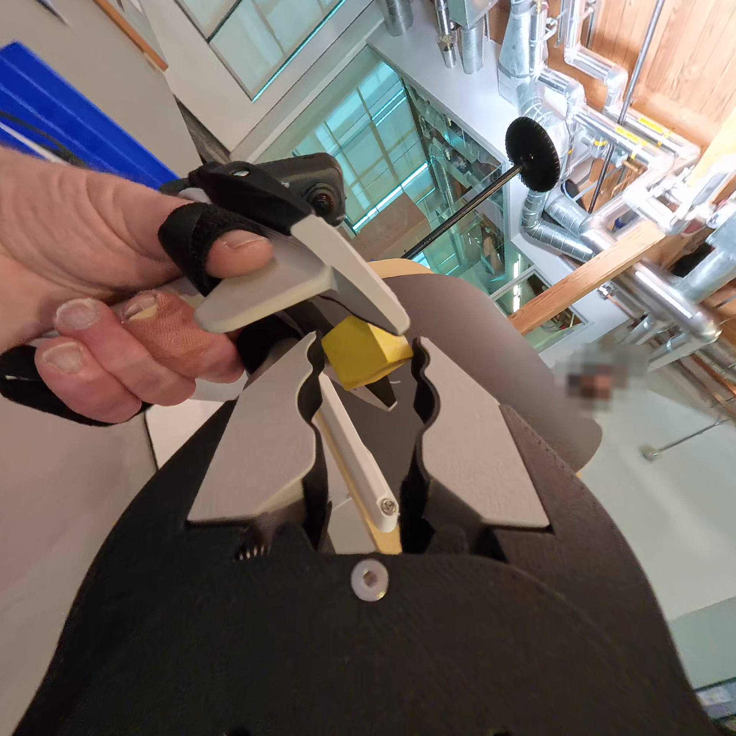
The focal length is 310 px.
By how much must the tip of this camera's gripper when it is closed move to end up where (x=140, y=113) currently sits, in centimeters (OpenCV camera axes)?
(-59.4, -65.0, 65.3)

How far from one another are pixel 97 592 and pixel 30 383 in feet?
0.35

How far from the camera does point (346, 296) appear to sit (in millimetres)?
113

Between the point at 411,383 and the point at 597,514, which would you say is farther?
the point at 411,383

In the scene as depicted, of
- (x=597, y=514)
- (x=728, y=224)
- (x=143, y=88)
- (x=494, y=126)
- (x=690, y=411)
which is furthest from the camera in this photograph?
(x=690, y=411)

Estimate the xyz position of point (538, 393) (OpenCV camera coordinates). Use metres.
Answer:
(0.206, 0.031, 0.374)

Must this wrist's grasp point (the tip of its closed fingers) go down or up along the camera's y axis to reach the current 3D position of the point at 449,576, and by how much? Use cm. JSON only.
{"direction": "down", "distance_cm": 4.9}

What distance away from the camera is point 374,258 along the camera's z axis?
380.5 centimetres

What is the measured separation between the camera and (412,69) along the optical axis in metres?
3.64

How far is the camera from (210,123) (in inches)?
164.89

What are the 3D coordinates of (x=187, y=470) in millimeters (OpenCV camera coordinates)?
(-42, 24, 71)

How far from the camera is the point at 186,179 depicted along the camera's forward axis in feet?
0.58

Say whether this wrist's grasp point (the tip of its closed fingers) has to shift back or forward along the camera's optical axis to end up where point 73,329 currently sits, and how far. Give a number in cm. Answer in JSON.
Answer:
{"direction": "back", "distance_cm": 3.9}

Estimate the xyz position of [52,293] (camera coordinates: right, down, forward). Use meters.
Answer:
(-0.124, -0.029, 0.121)

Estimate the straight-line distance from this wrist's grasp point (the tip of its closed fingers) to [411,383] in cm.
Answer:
16.4

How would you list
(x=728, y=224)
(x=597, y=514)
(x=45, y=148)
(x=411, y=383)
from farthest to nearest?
1. (x=728, y=224)
2. (x=45, y=148)
3. (x=411, y=383)
4. (x=597, y=514)

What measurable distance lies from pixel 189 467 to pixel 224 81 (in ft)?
18.41

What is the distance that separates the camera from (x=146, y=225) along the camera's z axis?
0.383 feet

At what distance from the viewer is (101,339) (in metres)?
0.12

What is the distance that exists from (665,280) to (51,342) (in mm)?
3487

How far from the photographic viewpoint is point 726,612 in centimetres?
356.1

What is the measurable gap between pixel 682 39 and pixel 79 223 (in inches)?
149.52

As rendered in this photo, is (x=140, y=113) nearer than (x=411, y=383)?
No

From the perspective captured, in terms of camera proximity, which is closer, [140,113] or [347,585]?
[347,585]

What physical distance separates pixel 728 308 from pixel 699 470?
69.14 inches

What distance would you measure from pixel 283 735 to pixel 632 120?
3639 mm

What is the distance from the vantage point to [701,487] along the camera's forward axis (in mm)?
3288
